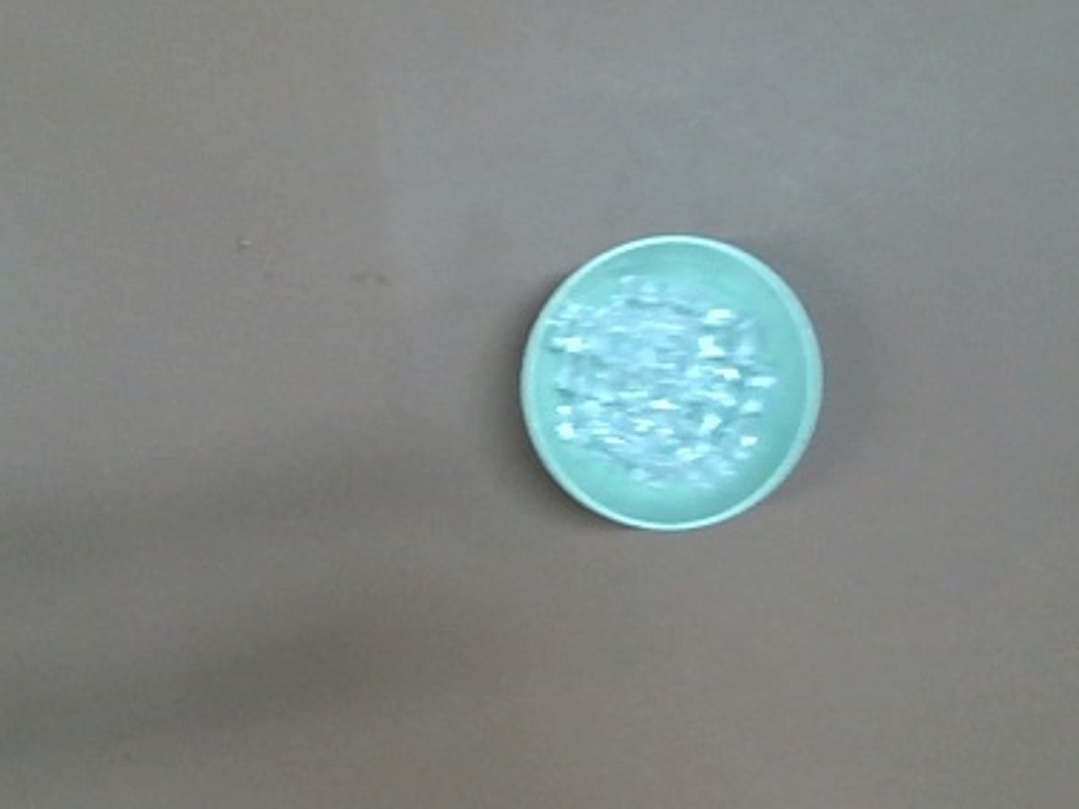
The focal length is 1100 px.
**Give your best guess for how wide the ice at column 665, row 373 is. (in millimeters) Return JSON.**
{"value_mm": 100}

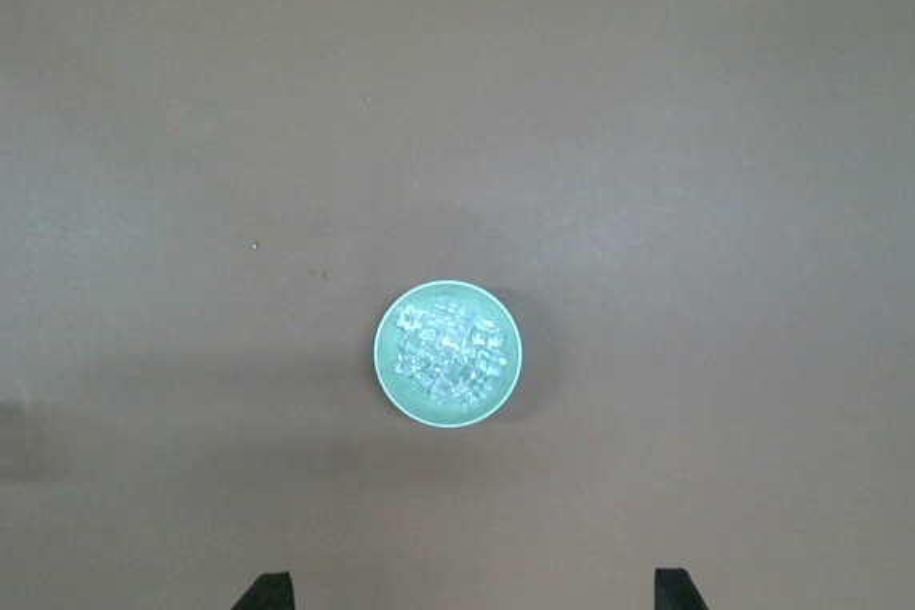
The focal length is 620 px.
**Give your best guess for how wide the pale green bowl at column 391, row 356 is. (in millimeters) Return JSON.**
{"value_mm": 137}

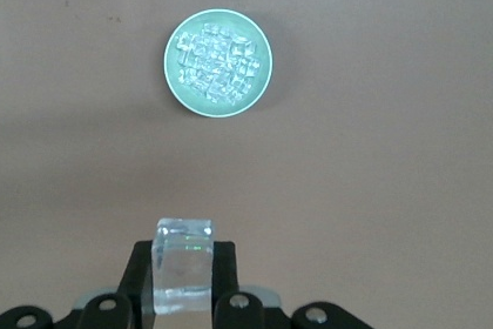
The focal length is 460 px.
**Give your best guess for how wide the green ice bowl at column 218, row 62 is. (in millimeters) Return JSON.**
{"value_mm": 137}

